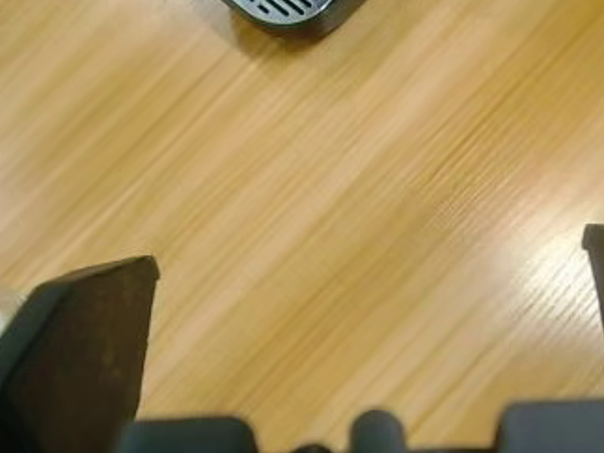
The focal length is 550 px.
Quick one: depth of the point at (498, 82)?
about 316 mm

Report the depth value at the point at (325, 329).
about 290 mm

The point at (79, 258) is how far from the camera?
about 325 mm

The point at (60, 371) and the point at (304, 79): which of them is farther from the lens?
the point at (304, 79)

